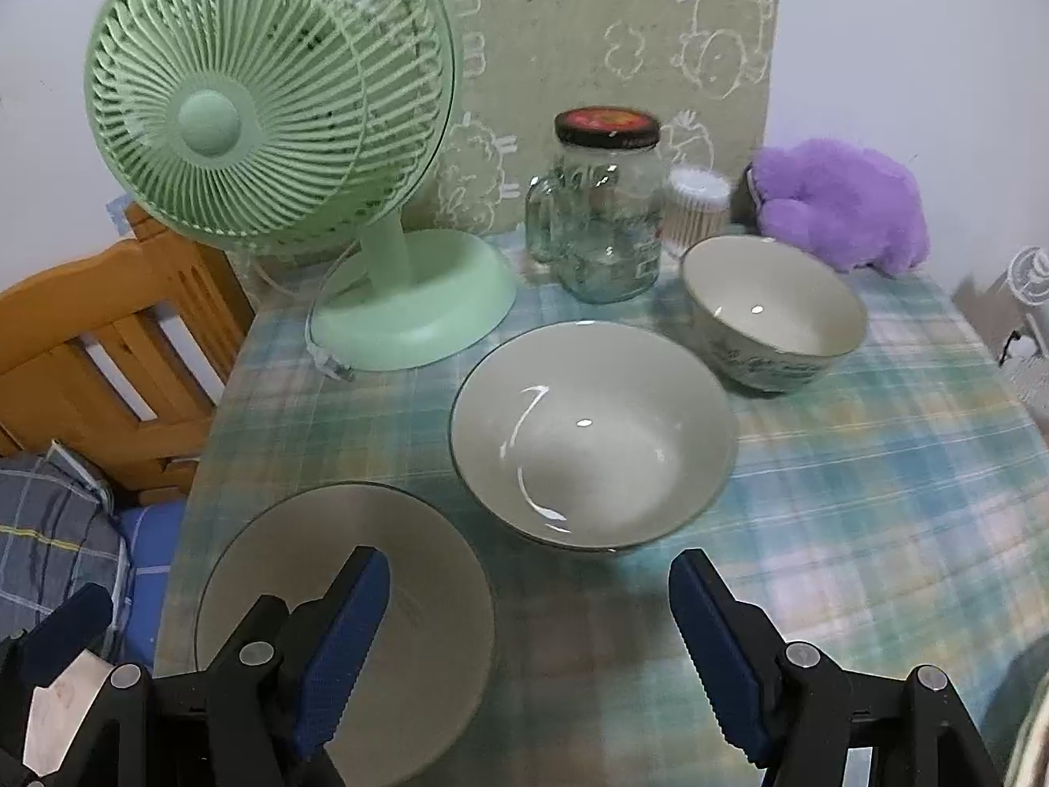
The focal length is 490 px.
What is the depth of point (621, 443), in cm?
25.4
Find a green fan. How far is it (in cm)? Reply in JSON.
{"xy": [271, 67], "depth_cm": 13.5}
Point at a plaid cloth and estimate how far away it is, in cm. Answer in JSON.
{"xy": [896, 511], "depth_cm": 23.8}
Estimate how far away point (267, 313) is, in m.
0.40
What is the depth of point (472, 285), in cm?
36.0
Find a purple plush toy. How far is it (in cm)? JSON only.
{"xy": [831, 198], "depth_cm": 35.1}
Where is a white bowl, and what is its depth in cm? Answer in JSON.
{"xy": [591, 433], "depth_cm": 25.7}
